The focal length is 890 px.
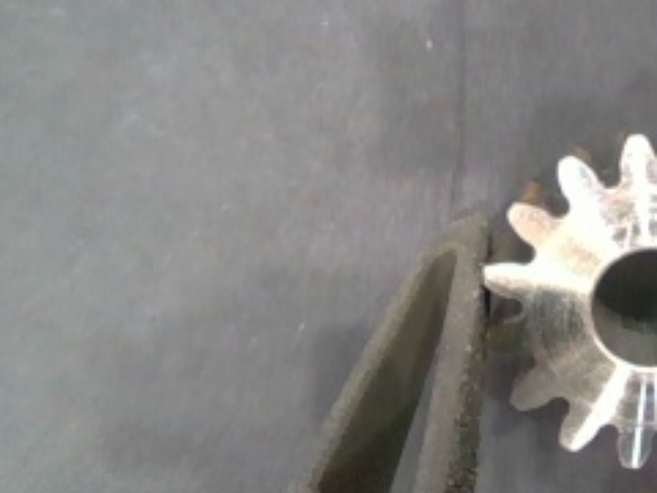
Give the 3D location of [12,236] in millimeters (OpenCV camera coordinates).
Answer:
(-51, -1, 169)

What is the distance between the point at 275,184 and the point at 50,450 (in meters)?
0.067

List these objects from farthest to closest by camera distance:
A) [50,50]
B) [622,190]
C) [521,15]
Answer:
1. [50,50]
2. [521,15]
3. [622,190]

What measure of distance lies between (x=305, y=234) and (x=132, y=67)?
0.038 metres

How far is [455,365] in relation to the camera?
0.296 ft

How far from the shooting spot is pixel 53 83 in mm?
160

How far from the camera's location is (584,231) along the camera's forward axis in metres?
0.102

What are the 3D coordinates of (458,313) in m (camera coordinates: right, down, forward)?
(0.014, 0.007, 0.098)

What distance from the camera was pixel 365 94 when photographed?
0.144 metres

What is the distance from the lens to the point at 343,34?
143mm

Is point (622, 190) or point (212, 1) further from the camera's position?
point (212, 1)

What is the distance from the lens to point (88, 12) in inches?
6.12

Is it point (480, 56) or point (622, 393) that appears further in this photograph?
point (480, 56)

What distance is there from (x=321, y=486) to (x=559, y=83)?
79mm

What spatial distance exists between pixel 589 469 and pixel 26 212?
0.344ft

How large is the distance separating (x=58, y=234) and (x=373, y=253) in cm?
5.4

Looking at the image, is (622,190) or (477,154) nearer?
(622,190)

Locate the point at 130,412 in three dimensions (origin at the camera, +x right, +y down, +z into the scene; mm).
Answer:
(-33, 29, 170)

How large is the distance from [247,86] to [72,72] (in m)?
0.029

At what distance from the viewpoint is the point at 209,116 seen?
15.3cm

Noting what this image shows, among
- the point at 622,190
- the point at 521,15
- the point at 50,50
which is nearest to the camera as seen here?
the point at 622,190

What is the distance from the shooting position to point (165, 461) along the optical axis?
170 mm

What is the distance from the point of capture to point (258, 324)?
0.519 feet
